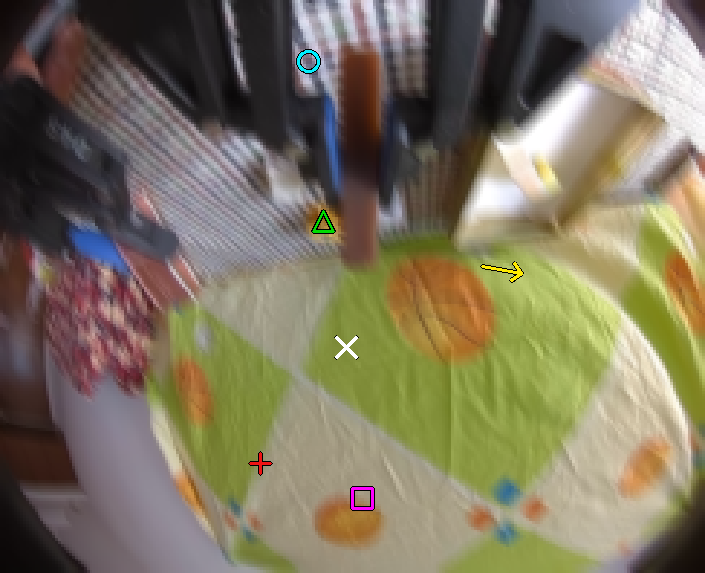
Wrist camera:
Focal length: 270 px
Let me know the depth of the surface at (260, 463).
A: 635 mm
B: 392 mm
B: 392 mm
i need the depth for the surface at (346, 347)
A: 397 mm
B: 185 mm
A: 397 mm
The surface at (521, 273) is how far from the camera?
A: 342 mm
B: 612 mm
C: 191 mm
A: 342 mm
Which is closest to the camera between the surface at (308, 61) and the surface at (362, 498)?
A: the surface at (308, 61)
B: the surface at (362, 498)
A: the surface at (308, 61)
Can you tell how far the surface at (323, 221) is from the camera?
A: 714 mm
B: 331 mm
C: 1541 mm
B: 331 mm
